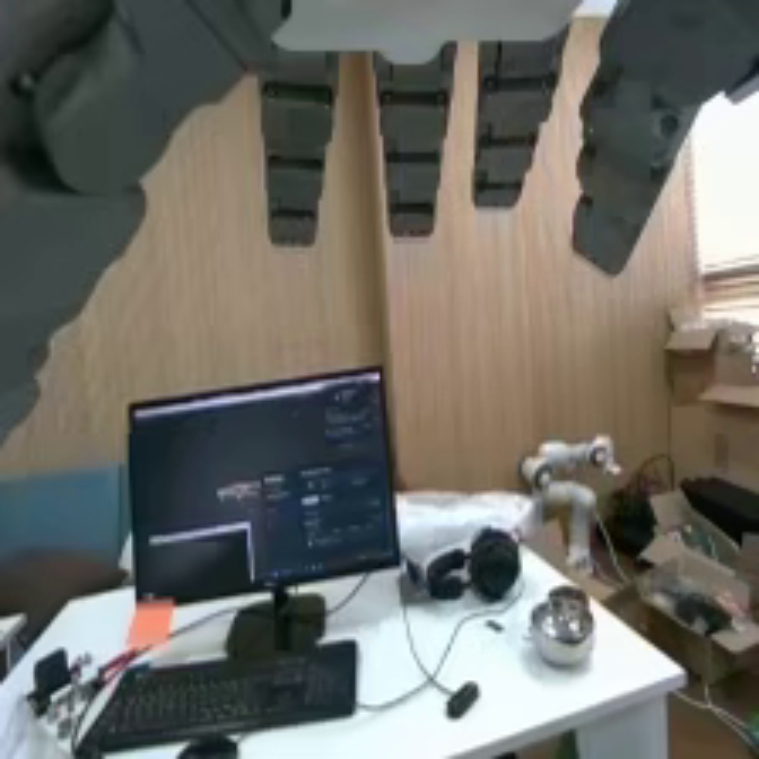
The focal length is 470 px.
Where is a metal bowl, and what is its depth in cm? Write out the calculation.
Position in the image: (564, 635)
Edges: (533, 633), (591, 633)
Span in the image = 591 − 533 = 58 px
Physical span ≈ 9.8 cm
Depth = focal length × physical span ÷ span in the image = 470 × 9.8 ÷ 58 = 79.4 cm
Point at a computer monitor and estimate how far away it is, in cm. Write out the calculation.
Position in the image: (279, 486)
Edges: (133, 505), (389, 483)
Span in the image = √((389 − 133)² + (505 − 483)²) = 257 px
Physical span ≈ 53.0 cm
Depth = focal length × physical span ÷ span in the image = 470 × 53.0 ÷ 257 = 96.9 cm
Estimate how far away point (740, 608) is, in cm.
185.4
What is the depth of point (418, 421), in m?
2.656
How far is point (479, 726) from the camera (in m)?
0.692
